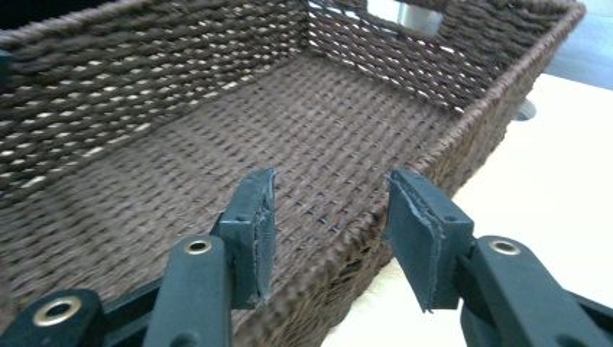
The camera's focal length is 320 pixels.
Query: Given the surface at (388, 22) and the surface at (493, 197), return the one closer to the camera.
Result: surface at (493, 197)
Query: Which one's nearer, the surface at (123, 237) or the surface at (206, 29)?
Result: surface at (123, 237)
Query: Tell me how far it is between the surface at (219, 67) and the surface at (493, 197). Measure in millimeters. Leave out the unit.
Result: 292
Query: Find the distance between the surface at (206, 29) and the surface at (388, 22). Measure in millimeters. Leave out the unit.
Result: 185
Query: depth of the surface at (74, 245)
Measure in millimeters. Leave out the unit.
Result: 229
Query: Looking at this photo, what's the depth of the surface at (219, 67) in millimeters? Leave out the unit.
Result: 335
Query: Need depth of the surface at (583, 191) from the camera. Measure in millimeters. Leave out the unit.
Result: 261
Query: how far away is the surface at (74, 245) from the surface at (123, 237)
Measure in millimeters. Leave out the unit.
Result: 35
